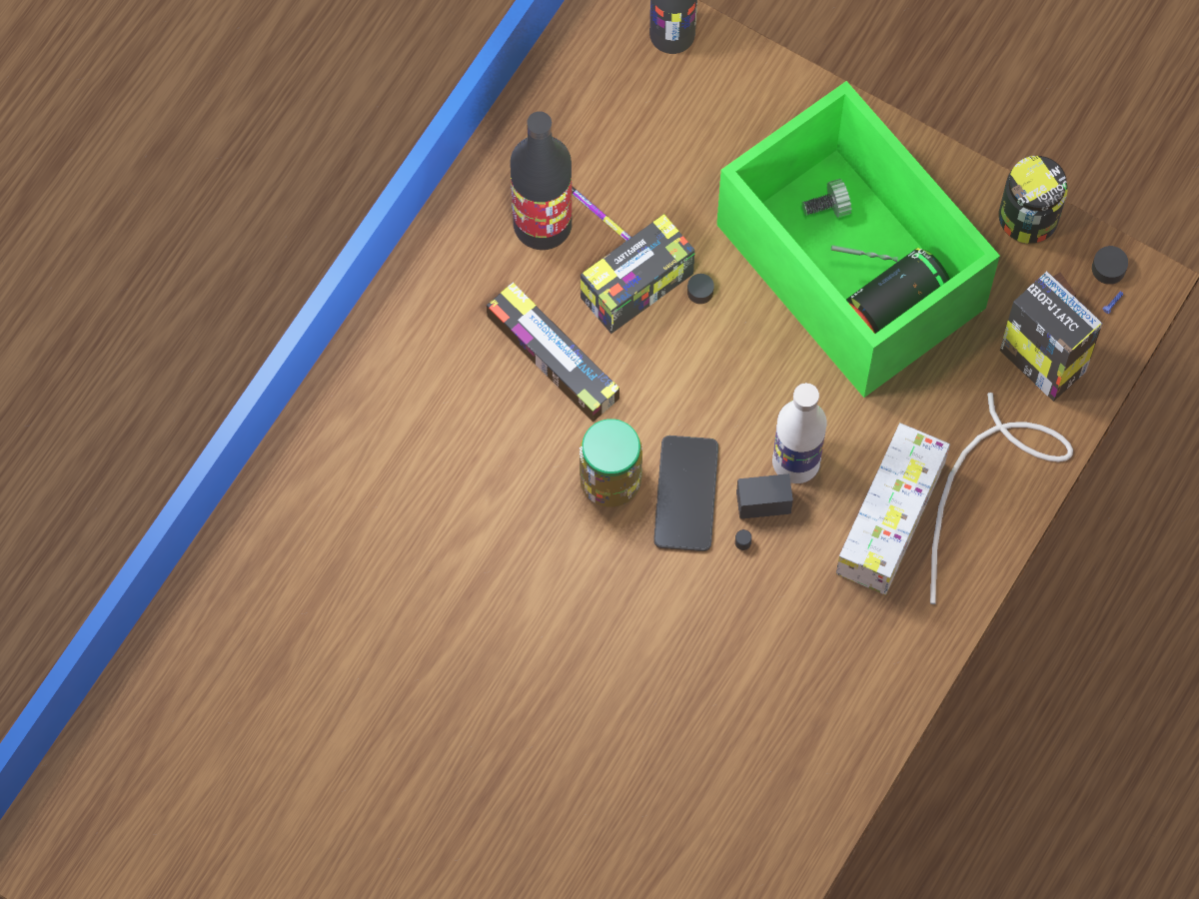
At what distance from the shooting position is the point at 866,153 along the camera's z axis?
466.1 cm

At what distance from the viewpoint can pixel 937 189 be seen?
4.549 metres

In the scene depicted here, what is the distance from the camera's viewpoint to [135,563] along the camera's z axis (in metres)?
4.432

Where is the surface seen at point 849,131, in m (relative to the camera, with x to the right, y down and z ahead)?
(0.318, -0.404, 4.664)

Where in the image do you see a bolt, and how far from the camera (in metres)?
[830, 201], 4.694 metres

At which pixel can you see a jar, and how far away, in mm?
(1033, 199), 4607 mm

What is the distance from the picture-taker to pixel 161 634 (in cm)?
452.7

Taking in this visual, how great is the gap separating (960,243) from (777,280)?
238 mm

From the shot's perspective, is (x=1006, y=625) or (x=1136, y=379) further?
(x=1006, y=625)

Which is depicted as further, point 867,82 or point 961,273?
point 867,82

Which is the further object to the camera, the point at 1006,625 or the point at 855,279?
the point at 1006,625

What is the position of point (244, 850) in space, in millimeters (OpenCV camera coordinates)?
(-428, 484, 4433)

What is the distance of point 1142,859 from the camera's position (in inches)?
201.93

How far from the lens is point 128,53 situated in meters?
5.557

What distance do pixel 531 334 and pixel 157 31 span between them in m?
1.215

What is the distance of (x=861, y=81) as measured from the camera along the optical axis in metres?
5.543

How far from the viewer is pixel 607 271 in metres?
4.609

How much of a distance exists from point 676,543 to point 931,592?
1.052ft

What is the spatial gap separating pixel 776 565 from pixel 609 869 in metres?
0.437
